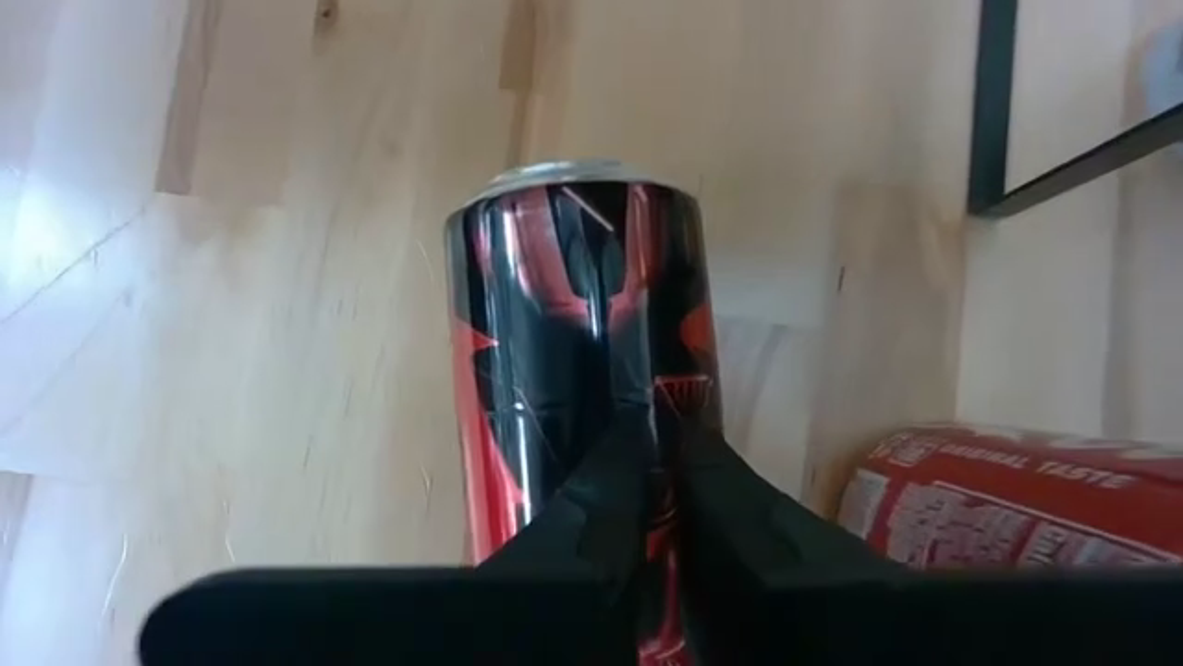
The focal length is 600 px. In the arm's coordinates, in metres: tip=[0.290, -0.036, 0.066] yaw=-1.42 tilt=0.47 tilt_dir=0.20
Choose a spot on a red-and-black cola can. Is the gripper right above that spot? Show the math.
Red-and-black cola can: at (577, 259)
Where the gripper would land: (637, 429)
Offset right in the image ≈ -0.014 m
Offset up in the image ≈ 0.034 m
Image right, in the arm's axes = (cos(yaw), sin(yaw)) = (cos(-1.42), sin(-1.42)) = (0.150, -0.989)
Image up, in the arm's axes = (-sin(yaw), cos(yaw)) = (0.989, 0.150)
Move = offset right × image right + offset up × image up = -0.014 × (0.150, -0.989) + 0.034 × (0.989, 0.150) = (0.032, 0.019) m
Goal = tip + move = (0.290, -0.036) + (0.032, 0.019) = (0.322, -0.017) m
Distance to move = √(0.032² + 0.019²) = 0.037 m
Lined up (within 0.02 m)? 0.037 ≥ 0.02, so no
